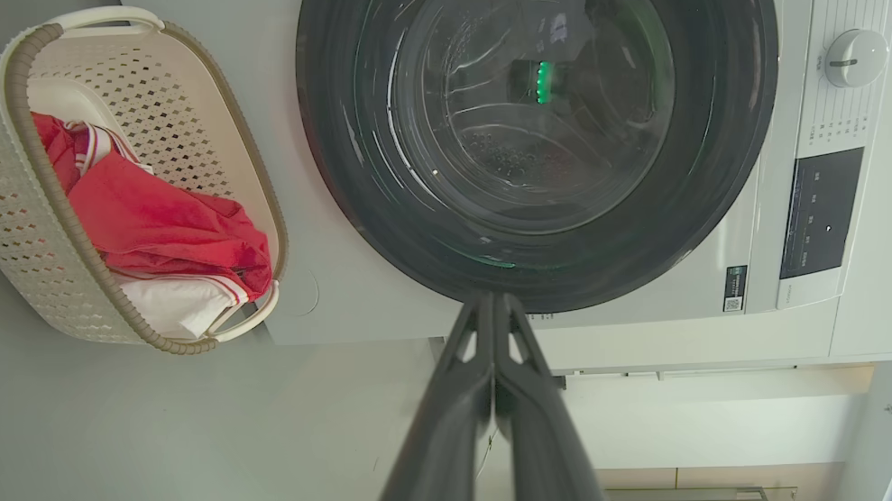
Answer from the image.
Q: Does moving the dial to the image centre require decreasing its x-coordinate?
A: yes
Q: Would a small pan to the right move the dial closer to the edge of the picture?
A: no
